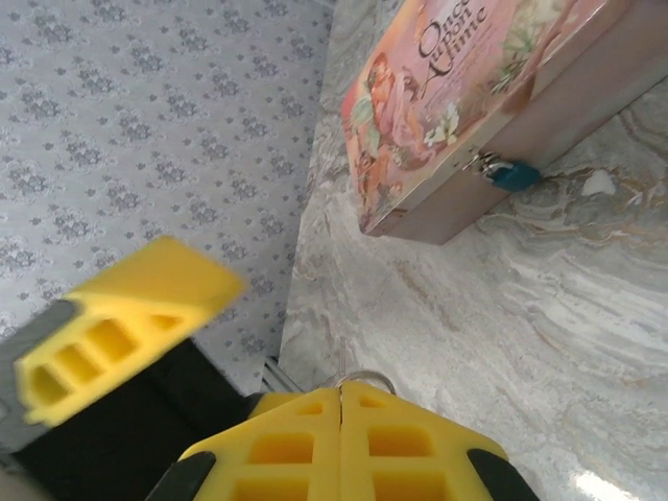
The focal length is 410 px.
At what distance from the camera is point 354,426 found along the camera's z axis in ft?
0.234

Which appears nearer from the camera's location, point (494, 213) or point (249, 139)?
point (494, 213)

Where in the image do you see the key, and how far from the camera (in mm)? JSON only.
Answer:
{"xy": [343, 356], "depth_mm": 533}

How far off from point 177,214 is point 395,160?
0.472 metres

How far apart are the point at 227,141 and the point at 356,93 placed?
14.55 inches

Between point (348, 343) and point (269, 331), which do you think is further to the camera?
point (269, 331)

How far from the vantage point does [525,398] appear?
11.70 inches

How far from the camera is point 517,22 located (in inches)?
9.55

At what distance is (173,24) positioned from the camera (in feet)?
2.177

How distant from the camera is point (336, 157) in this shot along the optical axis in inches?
25.05

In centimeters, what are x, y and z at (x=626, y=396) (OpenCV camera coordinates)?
(17.3, 8.7, 24.0)

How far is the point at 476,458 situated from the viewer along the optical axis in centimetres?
6.1

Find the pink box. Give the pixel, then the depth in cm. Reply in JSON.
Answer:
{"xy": [438, 94], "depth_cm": 30.0}

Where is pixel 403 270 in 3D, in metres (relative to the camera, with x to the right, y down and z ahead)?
(0.074, 0.023, 0.447)

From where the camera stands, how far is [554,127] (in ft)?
0.883

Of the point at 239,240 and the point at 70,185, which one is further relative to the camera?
the point at 239,240

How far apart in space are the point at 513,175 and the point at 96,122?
61.8 cm

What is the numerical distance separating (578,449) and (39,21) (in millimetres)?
813

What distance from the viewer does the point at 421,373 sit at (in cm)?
39.9

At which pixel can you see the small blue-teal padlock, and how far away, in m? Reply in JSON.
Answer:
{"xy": [511, 173], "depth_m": 0.293}
